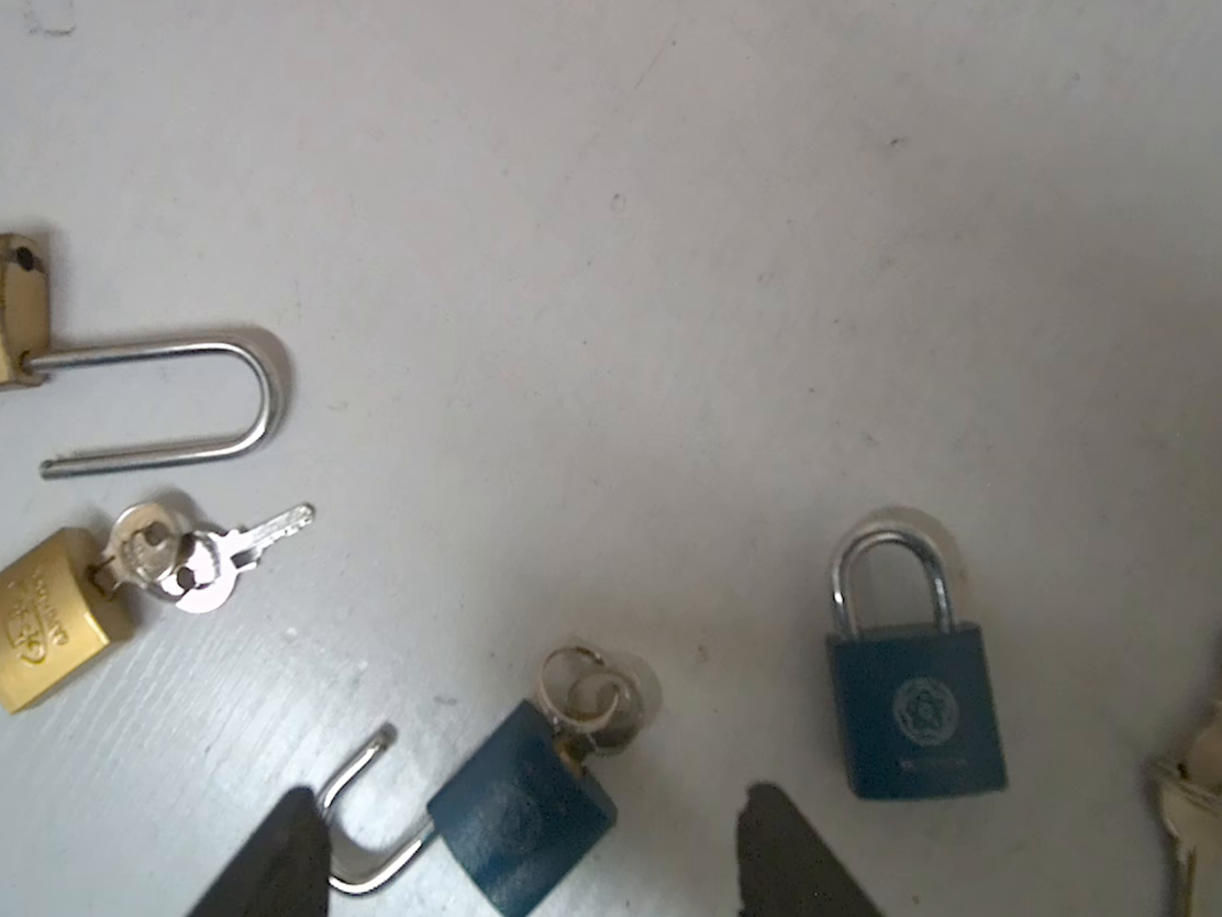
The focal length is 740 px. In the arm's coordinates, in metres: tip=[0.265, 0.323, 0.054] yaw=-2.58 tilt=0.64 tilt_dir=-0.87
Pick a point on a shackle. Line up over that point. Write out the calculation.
Shackle: pixel (396, 860)
Going straight down, the gripper lands at: (548, 753)
Error right in the picture ≈ -0.030 m
Error up in the picture ≈ -0.021 m
Picture right, in the arm's axes = (cos(yaw), sin(yaw)) = (cos(-2.58), sin(-2.58)) = (-0.846, -0.533)
Picture up, in the arm's axes = (-sin(yaw), cos(yaw)) = (0.533, -0.846)
Move = error right × picture right + error up × picture up = -0.030 × (-0.846, -0.533) + (-0.021) × (0.533, -0.846) = (0.014, 0.034) m
Target = tip + move = (0.265, 0.323) + (0.014, 0.034) = (0.279, 0.357) m
Distance to move = √(0.014² + 0.034²) = 0.037 m
Lined up before the move (within 0.02 m)? 0.037 ≥ 0.02, so no
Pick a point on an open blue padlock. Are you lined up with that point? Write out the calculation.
Open blue padlock: pixel (514, 821)
Going straight down, the gripper lands at: (548, 753)
Error right in the picture ≈ -0.006 m
Error up in the picture ≈ -0.012 m
Picture right, in the arm's axes = (cos(yaw), sin(yaw)) = (cos(-2.58), sin(-2.58)) = (-0.846, -0.533)
Picture up, in the arm's axes = (-sin(yaw), cos(yaw)) = (0.533, -0.846)
Move = error right × picture right + error up × picture up = -0.006 × (-0.846, -0.533) + (-0.012) × (0.533, -0.846) = (-0.001, 0.013) m
Target = tip + move = (0.265, 0.323) + (-0.001, 0.013) = (0.264, 0.336) m
Distance to move = √((-0.001)² + 0.013²) = 0.013 m
Lined up (within 0.02 m)? 0.013 < 0.02, so yes
